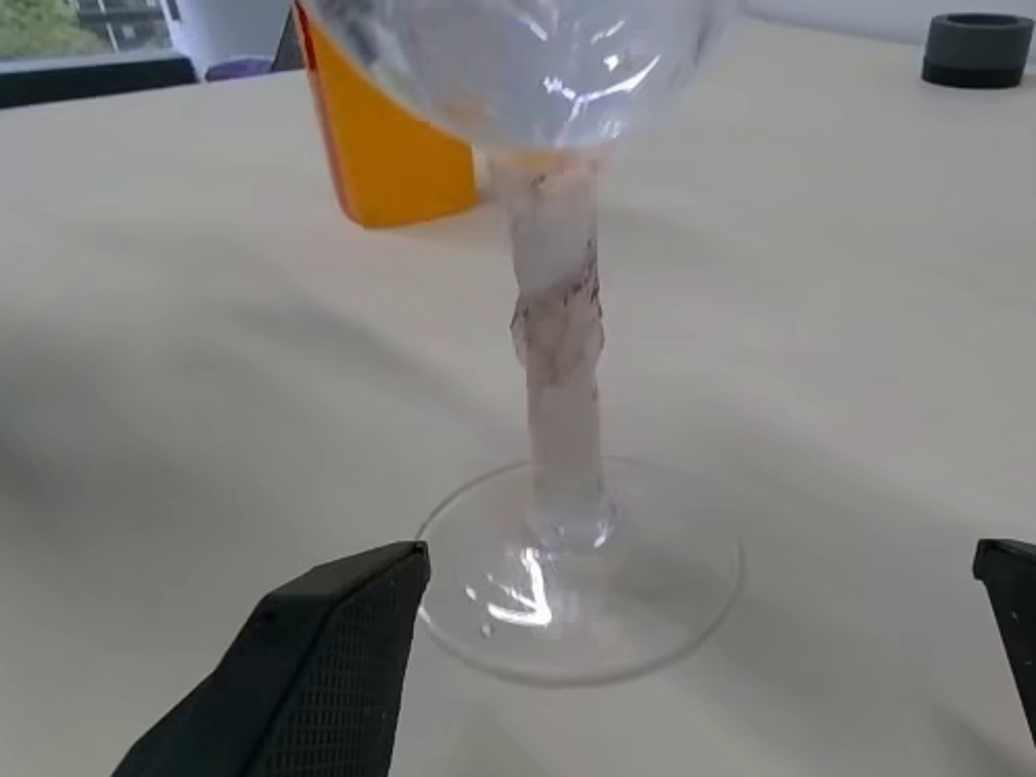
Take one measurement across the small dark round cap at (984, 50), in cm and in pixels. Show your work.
Actual size ~ 6.4 cm
Endpoints: (927, 46), (1027, 54)
Size in pixels = sqrt((1027 - 927)**2 + (54 - 46)**2) = 100 px
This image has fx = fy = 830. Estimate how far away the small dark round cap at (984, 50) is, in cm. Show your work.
Depth = focal length * actual size / size in pixels = 830 * 6.4 / 100 = 53.1 cm
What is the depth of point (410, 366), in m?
0.253
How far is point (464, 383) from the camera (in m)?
0.242
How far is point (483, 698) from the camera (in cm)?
14.6
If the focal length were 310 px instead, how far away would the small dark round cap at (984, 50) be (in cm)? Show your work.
Depth = focal length * actual size / size in pixels = 310 * 6.4 / 100 = 19.8 cm
